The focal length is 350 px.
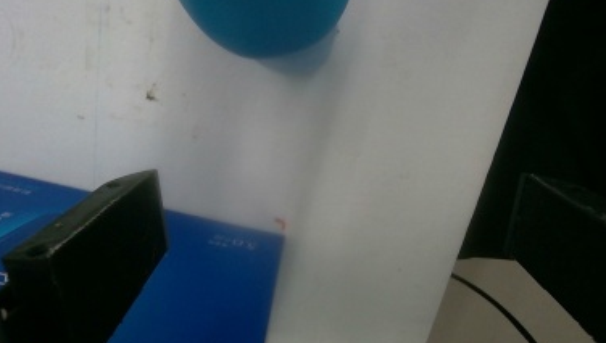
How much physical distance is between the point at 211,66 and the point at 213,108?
0.097 feet

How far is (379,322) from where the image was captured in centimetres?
29.8

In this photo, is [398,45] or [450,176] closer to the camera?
[398,45]

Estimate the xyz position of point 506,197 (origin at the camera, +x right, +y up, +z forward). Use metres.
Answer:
(0.216, -0.027, 0.370)

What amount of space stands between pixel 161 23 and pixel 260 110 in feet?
0.30

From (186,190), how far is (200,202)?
0.56 inches

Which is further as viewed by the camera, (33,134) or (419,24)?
(33,134)

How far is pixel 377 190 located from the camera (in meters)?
0.27

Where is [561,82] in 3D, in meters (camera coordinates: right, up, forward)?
(0.255, 0.088, 0.344)

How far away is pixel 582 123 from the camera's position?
34.6 centimetres

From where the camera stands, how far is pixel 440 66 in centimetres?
24.4

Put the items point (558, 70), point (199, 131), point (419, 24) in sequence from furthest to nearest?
point (558, 70)
point (199, 131)
point (419, 24)

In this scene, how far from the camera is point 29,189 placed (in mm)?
256

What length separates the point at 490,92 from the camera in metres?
0.25

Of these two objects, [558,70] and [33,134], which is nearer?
[33,134]

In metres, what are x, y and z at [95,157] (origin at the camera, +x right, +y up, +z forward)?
(-0.161, 0.011, 0.269)

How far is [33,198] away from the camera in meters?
0.24

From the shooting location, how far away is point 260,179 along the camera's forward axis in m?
0.27

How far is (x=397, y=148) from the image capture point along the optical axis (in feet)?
0.85

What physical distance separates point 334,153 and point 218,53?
110 millimetres

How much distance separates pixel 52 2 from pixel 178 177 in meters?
0.15

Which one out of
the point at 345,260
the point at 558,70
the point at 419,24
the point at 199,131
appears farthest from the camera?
the point at 558,70

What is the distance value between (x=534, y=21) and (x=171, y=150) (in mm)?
271
